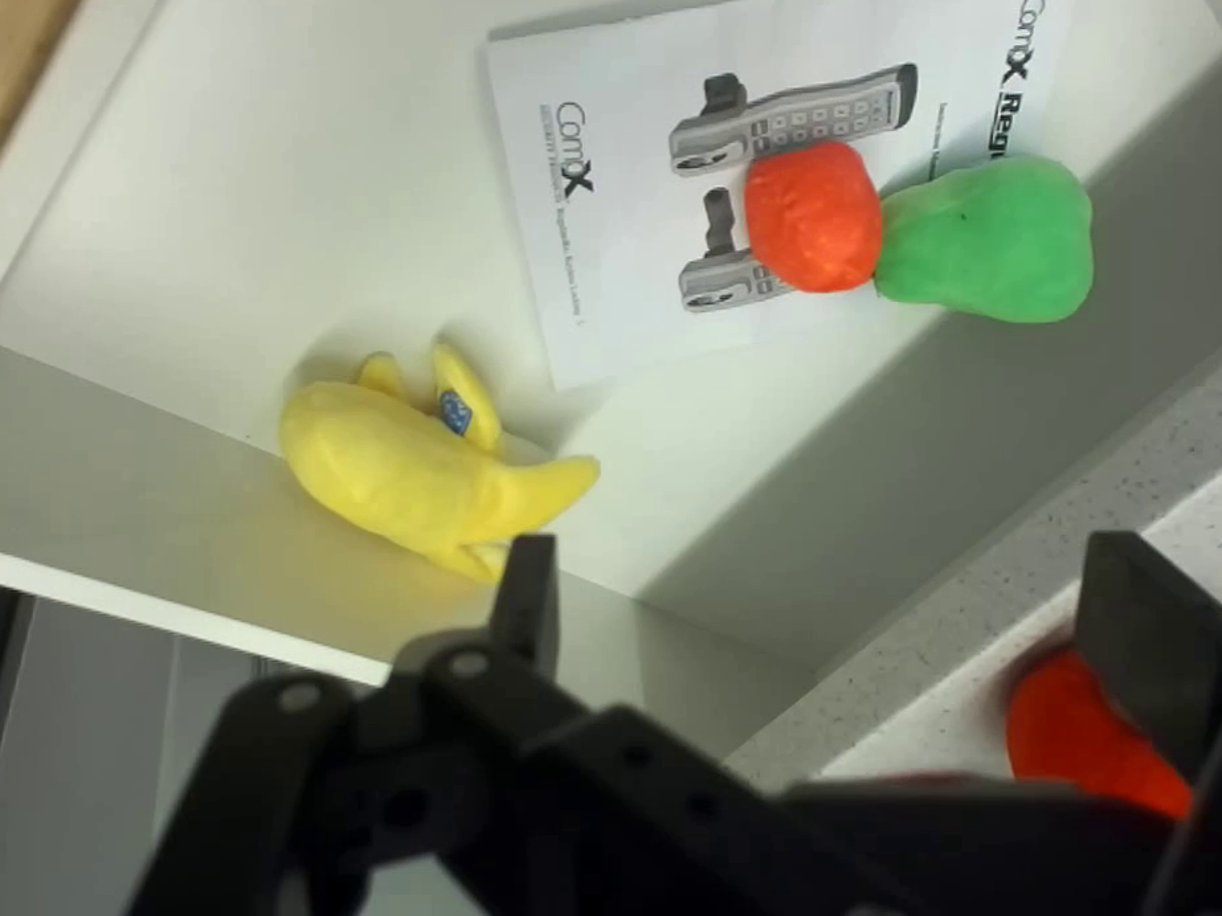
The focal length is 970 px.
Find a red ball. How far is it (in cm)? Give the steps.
Position in the image: (813, 203)
Opposite edges: (800, 149), (829, 292)
Apparent size = √((829 − 800)² + (292 − 149)²) = 146 px
Actual size ≈ 5.3 cm
Distance from the camera = focal length × actual size ÷ apparent size = 970 × 5.3 ÷ 146 = 35.2 cm
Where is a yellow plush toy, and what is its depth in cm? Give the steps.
Position in the image: (401, 467)
Opposite edges: (371, 532), (483, 388)
Apparent size = √((483 − 371)² + (532 − 388)²) = 182 px
Actual size ≈ 7.1 cm
Distance from the camera = focal length × actual size ÷ apparent size = 970 × 7.1 ÷ 182 = 37.8 cm
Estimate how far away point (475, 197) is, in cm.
35.1
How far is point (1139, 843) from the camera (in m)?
0.088
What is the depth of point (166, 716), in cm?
53.1
